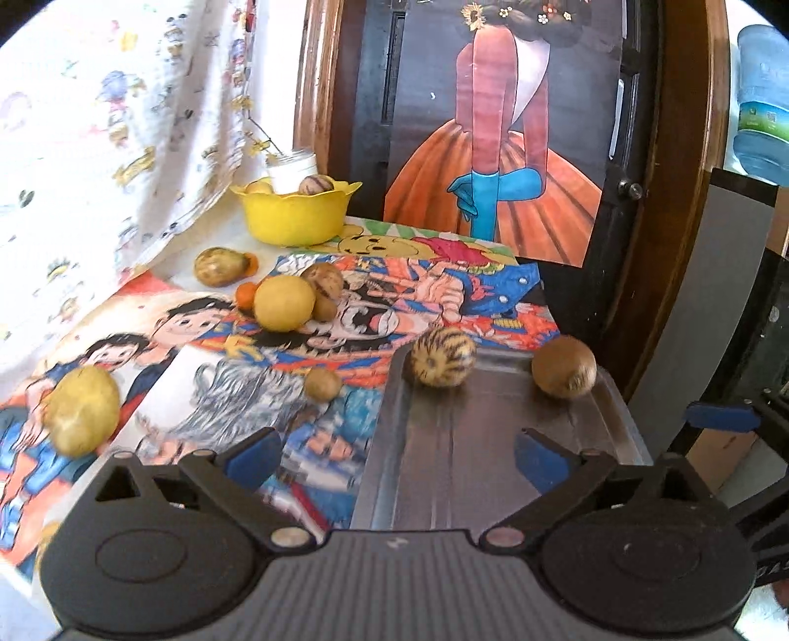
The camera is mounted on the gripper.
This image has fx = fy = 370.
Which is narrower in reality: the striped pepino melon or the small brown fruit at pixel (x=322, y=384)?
small brown fruit
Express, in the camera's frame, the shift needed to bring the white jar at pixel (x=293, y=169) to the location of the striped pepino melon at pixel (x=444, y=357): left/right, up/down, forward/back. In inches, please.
right: 7.7, down: 10.9 and back: 8.9
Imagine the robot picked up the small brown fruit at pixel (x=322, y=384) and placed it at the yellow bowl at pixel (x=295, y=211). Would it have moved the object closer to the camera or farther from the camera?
farther
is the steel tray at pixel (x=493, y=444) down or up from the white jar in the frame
down
